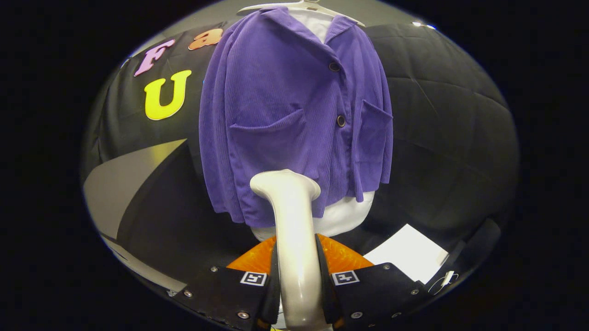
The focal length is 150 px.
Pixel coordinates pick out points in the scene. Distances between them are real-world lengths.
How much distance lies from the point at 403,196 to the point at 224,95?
2.822 feet

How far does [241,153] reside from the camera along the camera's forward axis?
233mm

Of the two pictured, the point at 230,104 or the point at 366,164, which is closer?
the point at 230,104

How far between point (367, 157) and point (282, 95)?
0.230 m

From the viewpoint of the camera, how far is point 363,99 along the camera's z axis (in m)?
0.237

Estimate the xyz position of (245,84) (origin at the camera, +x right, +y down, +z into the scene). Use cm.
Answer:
(-8.3, -15.9, 19.2)

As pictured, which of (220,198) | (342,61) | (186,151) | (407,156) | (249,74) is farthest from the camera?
(407,156)

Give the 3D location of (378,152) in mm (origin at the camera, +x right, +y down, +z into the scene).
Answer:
(190, -52, 316)

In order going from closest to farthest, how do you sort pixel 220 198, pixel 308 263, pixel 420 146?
1. pixel 308 263
2. pixel 220 198
3. pixel 420 146

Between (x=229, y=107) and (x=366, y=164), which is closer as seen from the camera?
(x=229, y=107)

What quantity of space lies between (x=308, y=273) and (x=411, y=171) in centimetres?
74.7

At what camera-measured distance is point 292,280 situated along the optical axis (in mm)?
79

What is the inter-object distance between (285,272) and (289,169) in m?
0.200

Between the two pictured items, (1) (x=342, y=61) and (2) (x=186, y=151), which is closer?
(1) (x=342, y=61)

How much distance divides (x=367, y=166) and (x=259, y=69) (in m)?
0.315

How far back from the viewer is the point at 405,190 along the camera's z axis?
0.628m

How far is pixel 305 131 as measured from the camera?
9.89 inches

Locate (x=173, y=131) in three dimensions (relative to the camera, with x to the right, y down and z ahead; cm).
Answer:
(-66.4, -24.4, 57.2)

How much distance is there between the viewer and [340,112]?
243 millimetres

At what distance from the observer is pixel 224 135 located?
0.726 feet

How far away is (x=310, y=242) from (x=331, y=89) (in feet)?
0.863

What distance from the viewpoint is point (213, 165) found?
0.261 metres

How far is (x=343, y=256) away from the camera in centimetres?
9.5
